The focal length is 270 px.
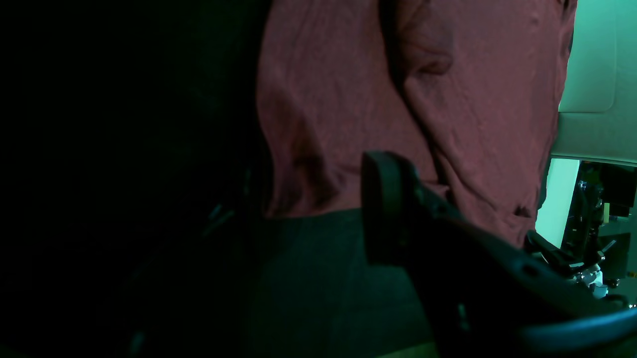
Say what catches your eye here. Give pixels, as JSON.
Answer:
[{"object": "T-shirt", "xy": [338, 99]}]

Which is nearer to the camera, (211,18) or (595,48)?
(211,18)

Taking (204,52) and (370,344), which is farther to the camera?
(370,344)

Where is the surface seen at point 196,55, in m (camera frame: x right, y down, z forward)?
(-0.041, -0.041, 0.088)

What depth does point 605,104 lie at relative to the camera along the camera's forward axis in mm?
622

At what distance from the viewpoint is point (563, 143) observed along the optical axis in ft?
2.209

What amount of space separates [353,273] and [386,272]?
0.032 m

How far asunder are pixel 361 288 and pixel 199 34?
0.163 metres

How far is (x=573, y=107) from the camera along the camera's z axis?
67.0 centimetres

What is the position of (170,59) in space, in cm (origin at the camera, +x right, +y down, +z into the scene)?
(-4.8, -3.8, 8.4)

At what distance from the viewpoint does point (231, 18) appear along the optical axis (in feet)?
0.299

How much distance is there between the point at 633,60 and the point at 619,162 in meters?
0.233

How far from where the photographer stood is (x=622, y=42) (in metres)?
0.607

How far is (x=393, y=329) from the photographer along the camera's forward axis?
0.209 m

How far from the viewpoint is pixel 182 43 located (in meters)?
0.085

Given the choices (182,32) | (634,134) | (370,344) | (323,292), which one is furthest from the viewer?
(634,134)

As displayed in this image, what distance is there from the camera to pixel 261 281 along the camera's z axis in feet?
0.428
